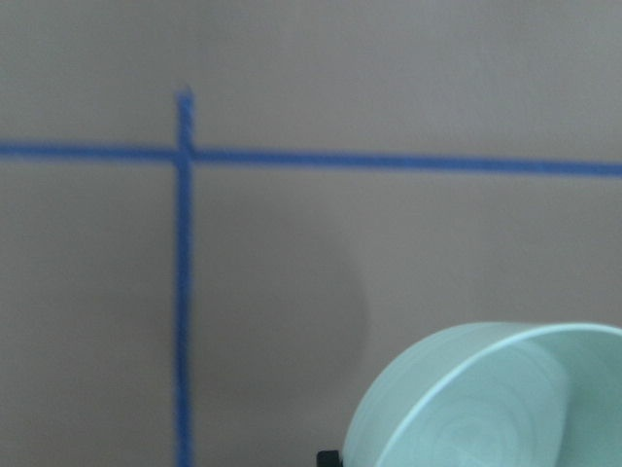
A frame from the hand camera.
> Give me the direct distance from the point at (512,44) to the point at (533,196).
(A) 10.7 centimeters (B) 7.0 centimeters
A
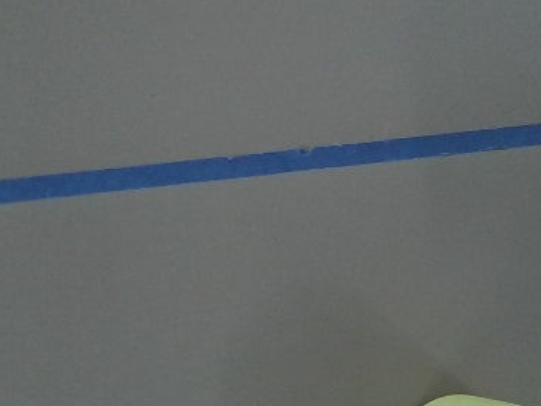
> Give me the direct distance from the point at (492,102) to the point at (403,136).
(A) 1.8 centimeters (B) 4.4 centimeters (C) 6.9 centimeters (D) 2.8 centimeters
B
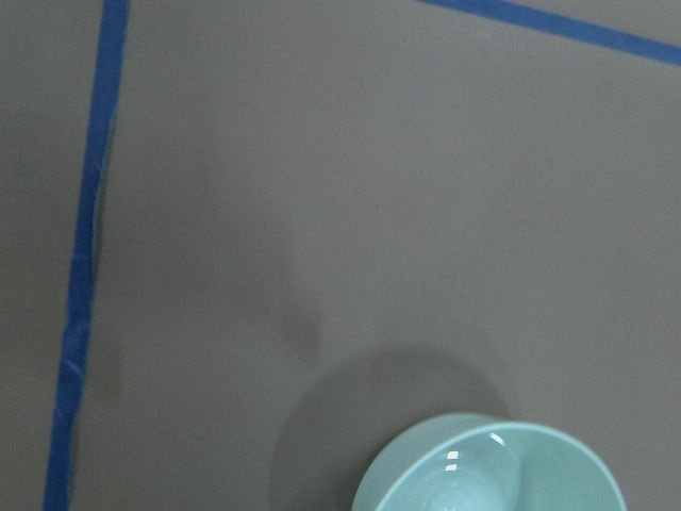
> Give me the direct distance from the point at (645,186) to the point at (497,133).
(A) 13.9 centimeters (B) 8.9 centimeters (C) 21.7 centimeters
B
